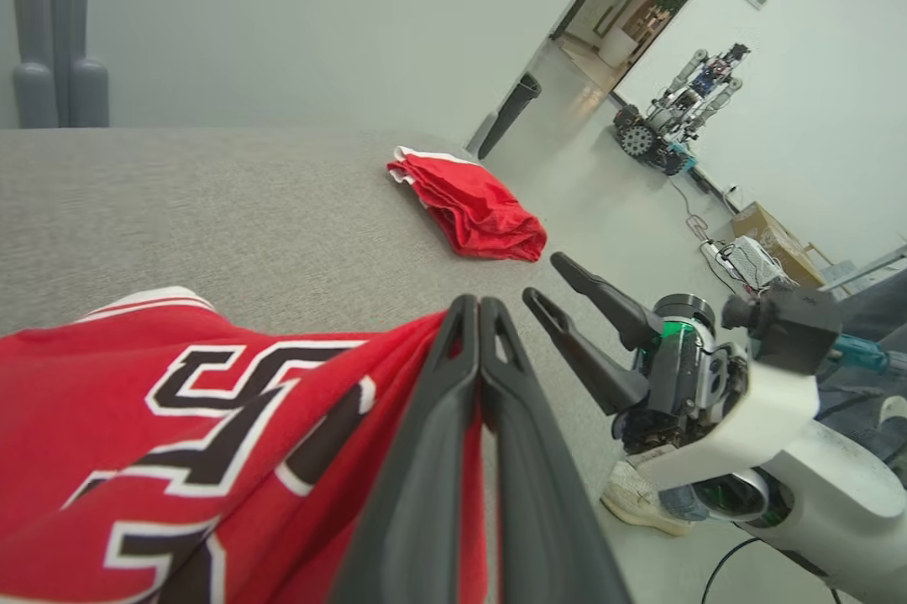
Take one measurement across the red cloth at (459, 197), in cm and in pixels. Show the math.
True size ≈ 17.5 cm
Endpoints: (410, 149), (521, 259)
Apparent size = √((521 - 410)² + (259 - 149)²) = 156 px
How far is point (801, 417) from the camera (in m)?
0.161
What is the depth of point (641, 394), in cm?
19.7
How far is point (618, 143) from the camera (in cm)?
295.2
